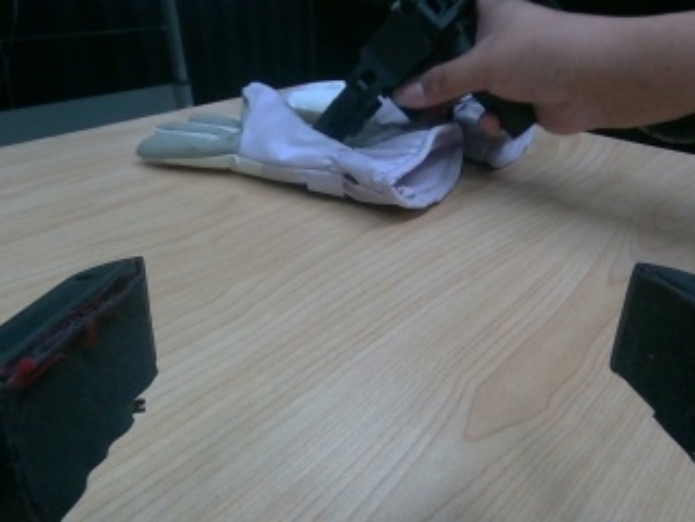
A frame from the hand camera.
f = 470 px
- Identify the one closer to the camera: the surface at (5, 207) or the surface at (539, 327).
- the surface at (539, 327)
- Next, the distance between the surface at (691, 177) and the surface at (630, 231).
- roughly 11.9 centimetres
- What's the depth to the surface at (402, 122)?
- roughly 35.0 centimetres
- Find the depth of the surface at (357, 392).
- roughly 17.4 centimetres
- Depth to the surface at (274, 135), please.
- roughly 33.1 centimetres
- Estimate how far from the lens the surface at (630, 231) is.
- roughly 28.0 centimetres
